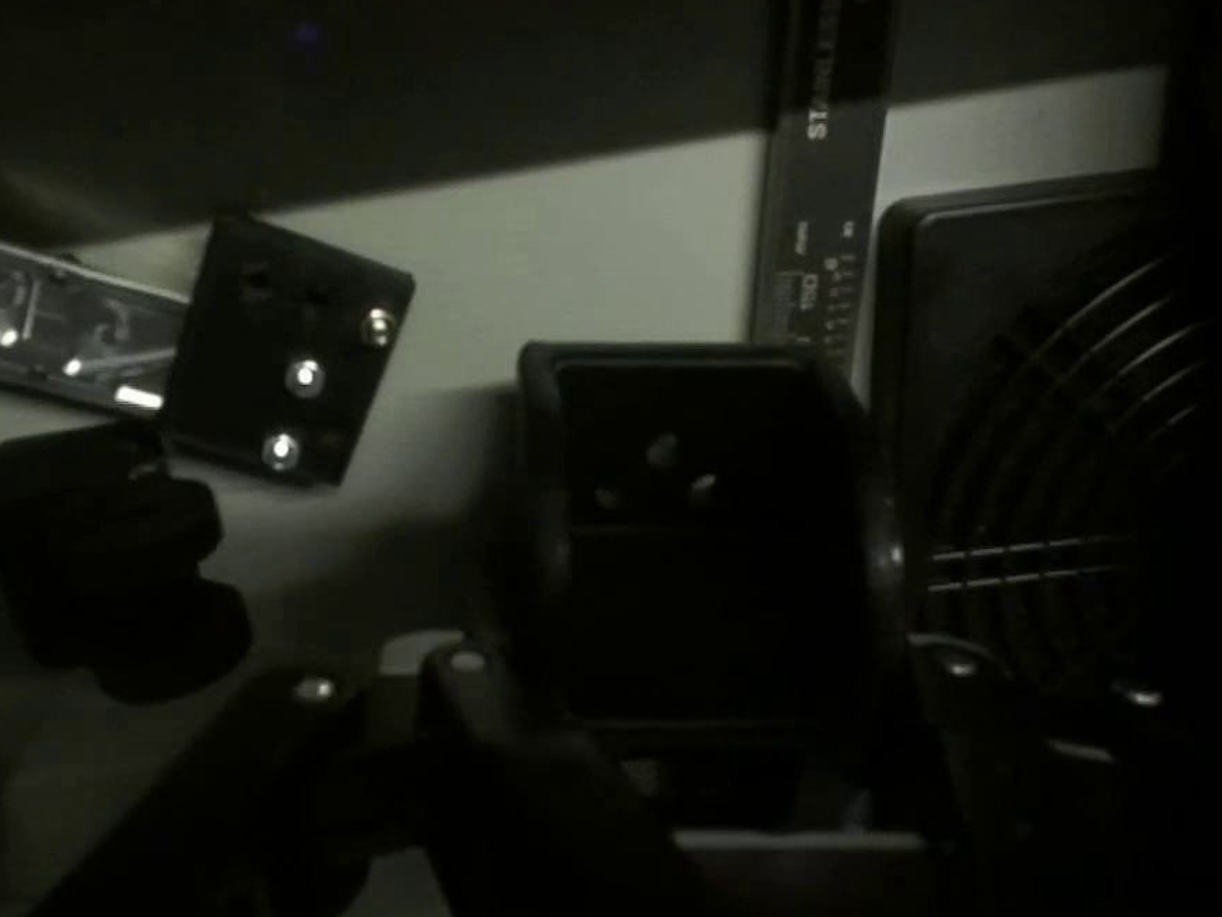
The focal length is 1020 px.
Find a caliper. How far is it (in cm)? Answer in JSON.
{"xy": [815, 174], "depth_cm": 15.4}
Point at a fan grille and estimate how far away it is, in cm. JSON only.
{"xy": [1072, 449], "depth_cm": 16.8}
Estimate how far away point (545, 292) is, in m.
0.16
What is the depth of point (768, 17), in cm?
14.8
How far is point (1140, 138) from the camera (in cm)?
15.8
